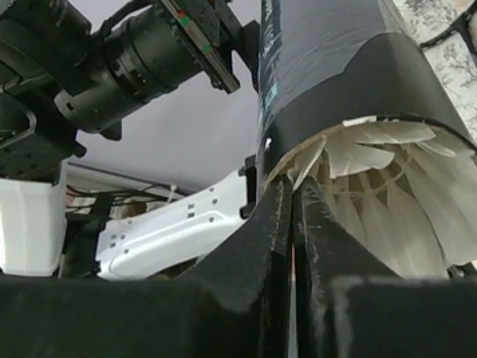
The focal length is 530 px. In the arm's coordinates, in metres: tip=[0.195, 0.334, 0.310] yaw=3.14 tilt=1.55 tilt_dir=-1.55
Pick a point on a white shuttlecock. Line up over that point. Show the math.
White shuttlecock: at (403, 184)
Where the gripper would land: (362, 213)
Error right in the picture: about 0.012 m
Error up in the picture: about 0.006 m
Picture right, in the arm's axes = (cos(yaw), sin(yaw)) = (cos(3.14), sin(3.14)) = (-1.000, 0.002)
Picture up, in the arm's axes = (-sin(yaw), cos(yaw)) = (-0.002, -1.000)
Move = error right * picture right + error up * picture up = 0.012 * (-1.000, 0.002) + 0.006 * (-0.002, -1.000) = (-0.012, -0.006) m
Target = tip + move = (0.195, 0.334) + (-0.012, -0.006) = (0.183, 0.328) m
Length of the move = sqrt((-0.012)^2 + (-0.006)^2) = 0.013 m
Lined up to begin with (within 0.02 m)? 0.013 < 0.02, so yes
